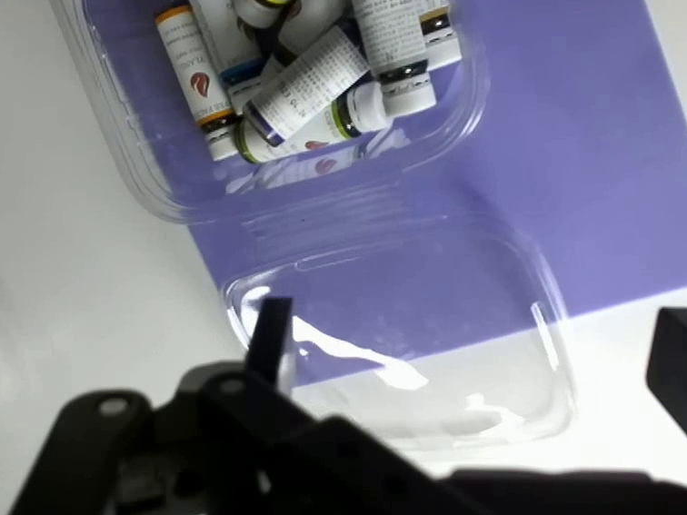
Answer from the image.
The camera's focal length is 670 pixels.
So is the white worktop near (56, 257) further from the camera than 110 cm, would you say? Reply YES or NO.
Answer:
NO
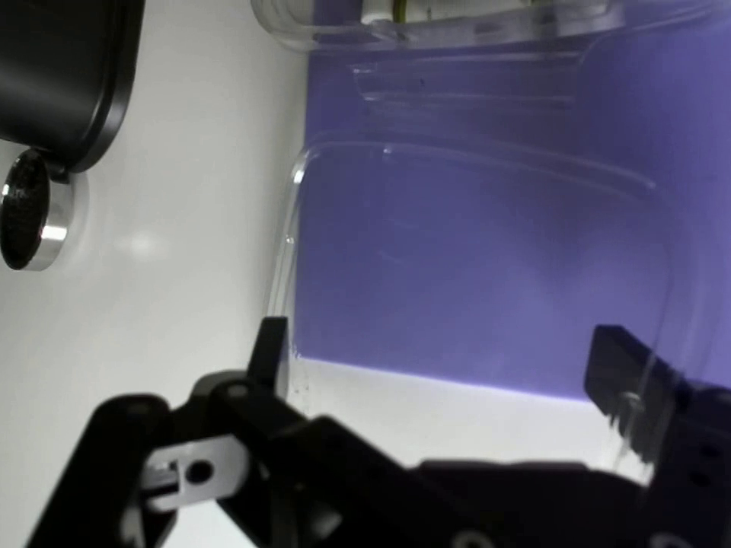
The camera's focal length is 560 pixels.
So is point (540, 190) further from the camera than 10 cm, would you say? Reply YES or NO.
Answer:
YES
